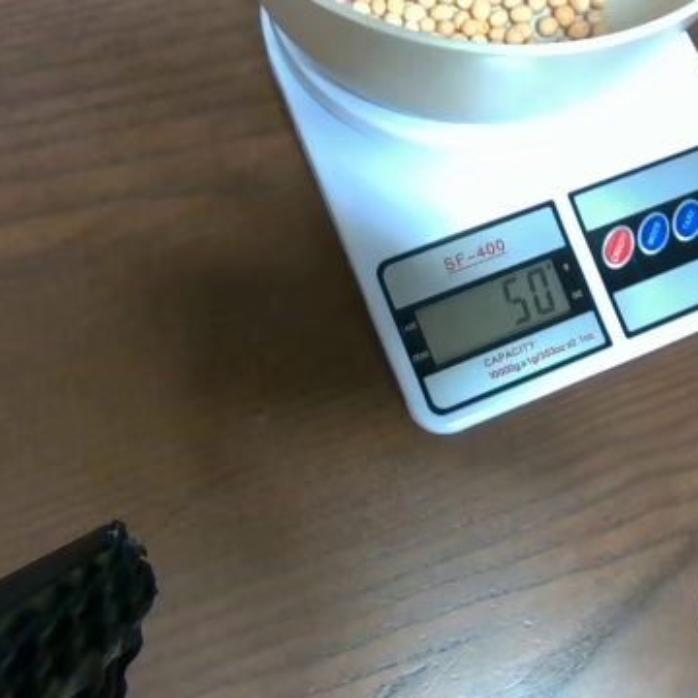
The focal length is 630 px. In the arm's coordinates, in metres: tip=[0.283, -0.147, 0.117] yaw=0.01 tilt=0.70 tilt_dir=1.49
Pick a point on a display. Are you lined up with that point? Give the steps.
Display: at (516, 301)
Going straight down, the gripper lands at: (403, 533)
Error right in the image ~ 0.036 m
Error up in the image ~ 0.078 m
Image right, in the arm's axes = (cos(yaw), sin(yaw)) = (cos(0.01), sin(0.01)) = (1.000, 0.010)
Image up, in the arm's axes = (-sin(yaw), cos(yaw)) = (-0.010, 1.000)
Move = error right * image right + error up * image up = 0.036 * (1.000, 0.010) + 0.078 * (-0.010, 1.000) = (0.035, 0.078) m
Goal = tip + move = (0.283, -0.147) + (0.035, 0.078) = (0.318, -0.069) m
Distance to move = sqrt(0.035**2 + 0.078**2) = 0.085 m
Lined up (within 0.02 m)? 0.085 >= 0.02, so no
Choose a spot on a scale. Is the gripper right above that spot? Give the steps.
Scale: at (565, 235)
Going straight down, the gripper lands at: (403, 533)
Error right in the image ~ 0.053 m
Error up in the image ~ 0.101 m
Image right, in the arm's axes = (cos(yaw), sin(yaw)) = (cos(0.01), sin(0.01)) = (1.000, 0.010)
Image up, in the arm's axes = (-sin(yaw), cos(yaw)) = (-0.010, 1.000)
Move = error right * image right + error up * image up = 0.053 * (1.000, 0.010) + 0.101 * (-0.010, 1.000) = (0.052, 0.102) m
Goal = tip + move = (0.283, -0.147) + (0.052, 0.102) = (0.335, -0.045) m
Distance to move = sqrt(0.052**2 + 0.102**2) = 0.114 m
Lined up (within 0.02 m)? 0.114 >= 0.02, so no
